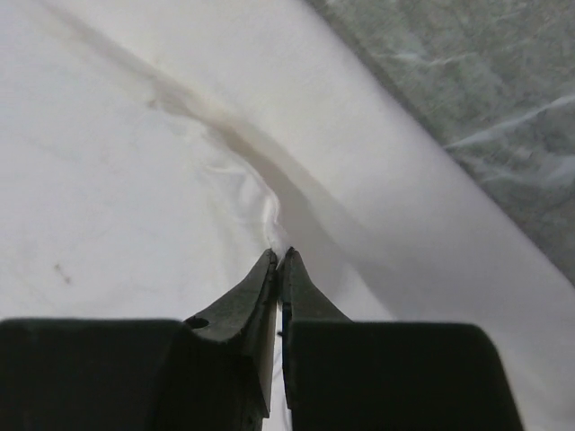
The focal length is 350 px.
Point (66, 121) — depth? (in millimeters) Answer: 185
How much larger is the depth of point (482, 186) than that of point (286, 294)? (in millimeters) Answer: 53
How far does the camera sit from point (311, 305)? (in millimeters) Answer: 87
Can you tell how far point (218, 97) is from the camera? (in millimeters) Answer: 157
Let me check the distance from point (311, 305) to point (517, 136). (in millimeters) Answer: 111
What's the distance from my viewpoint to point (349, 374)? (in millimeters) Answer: 31
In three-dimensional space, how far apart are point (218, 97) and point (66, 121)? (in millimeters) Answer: 92
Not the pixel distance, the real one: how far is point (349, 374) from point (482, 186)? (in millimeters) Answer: 143
